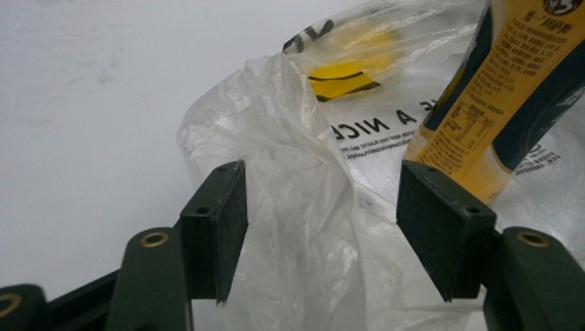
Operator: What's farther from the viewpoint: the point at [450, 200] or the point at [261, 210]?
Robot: point at [261, 210]
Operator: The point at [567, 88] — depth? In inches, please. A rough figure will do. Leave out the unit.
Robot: 5
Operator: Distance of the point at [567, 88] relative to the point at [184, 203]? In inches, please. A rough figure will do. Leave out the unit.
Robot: 7
